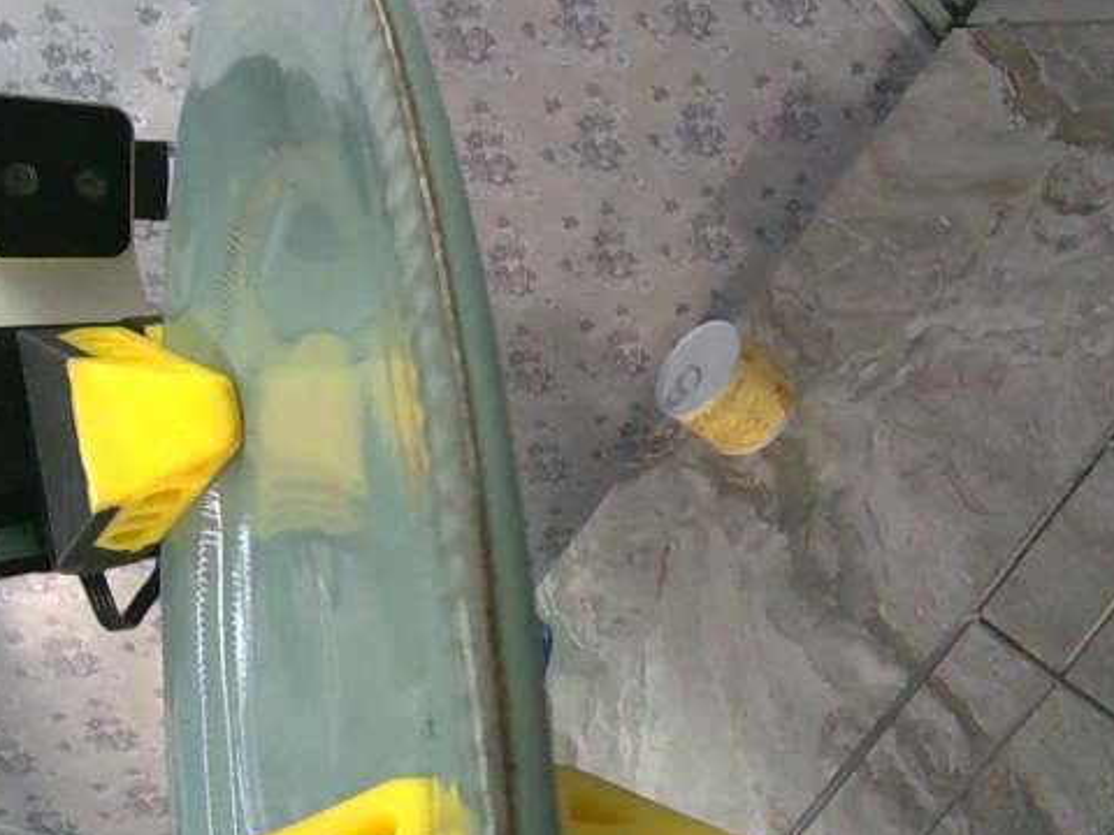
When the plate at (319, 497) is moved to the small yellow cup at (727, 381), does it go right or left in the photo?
right
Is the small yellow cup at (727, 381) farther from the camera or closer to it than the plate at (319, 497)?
farther
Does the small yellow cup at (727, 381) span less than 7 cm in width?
No
